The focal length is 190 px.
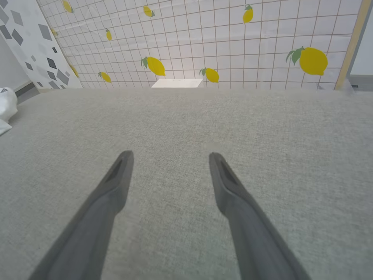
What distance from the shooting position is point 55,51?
100.7 cm

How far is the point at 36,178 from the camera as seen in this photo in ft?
0.611

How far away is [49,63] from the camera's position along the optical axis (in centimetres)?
109.9

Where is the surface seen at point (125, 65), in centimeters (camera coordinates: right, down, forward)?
(-30.1, -36.9, 91.3)

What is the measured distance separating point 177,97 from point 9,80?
199.7 centimetres

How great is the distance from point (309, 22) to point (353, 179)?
0.625 metres

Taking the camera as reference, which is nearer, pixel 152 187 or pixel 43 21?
pixel 152 187

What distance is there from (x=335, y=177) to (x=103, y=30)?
983 mm

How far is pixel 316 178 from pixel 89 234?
0.498 ft

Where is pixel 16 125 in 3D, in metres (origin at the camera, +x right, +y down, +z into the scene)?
(-0.301, -0.026, 0.304)

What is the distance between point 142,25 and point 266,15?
1.491ft

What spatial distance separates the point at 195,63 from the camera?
78.6cm

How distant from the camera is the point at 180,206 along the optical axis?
0.464 ft

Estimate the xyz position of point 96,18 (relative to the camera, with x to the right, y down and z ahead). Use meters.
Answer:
(-0.398, -0.539, 0.795)

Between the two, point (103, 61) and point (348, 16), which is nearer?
point (348, 16)

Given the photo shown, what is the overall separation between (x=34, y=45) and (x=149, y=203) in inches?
55.08

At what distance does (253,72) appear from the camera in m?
0.739

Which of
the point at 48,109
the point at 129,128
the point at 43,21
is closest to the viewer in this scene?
the point at 129,128

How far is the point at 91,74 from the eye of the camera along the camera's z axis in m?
1.035

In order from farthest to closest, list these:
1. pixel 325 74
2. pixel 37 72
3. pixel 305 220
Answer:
pixel 37 72 → pixel 325 74 → pixel 305 220

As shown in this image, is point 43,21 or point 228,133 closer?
point 228,133

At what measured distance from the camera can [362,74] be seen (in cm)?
79.0

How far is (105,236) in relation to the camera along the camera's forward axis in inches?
2.79
